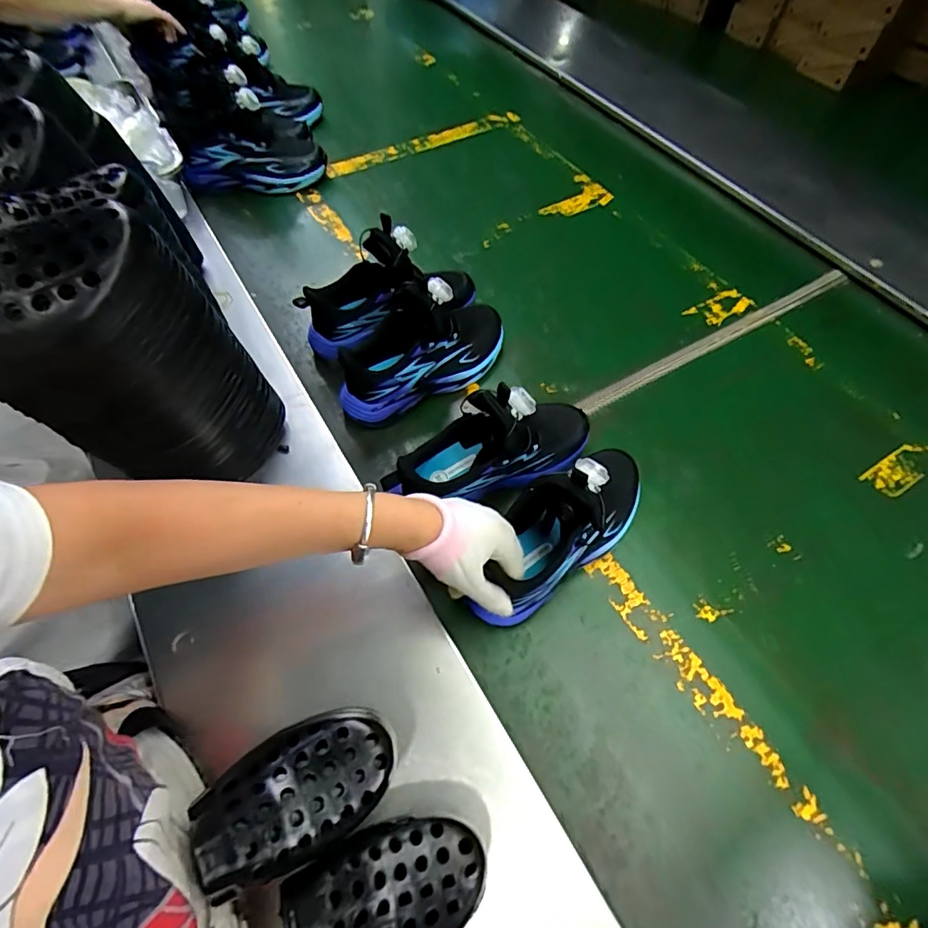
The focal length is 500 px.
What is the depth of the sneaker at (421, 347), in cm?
58.9
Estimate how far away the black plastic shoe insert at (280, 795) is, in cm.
31.5
